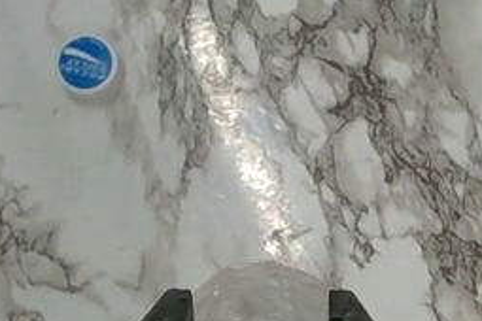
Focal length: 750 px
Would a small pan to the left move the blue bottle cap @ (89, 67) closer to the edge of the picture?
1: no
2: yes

1: no

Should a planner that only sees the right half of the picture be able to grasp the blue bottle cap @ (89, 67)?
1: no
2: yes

1: no

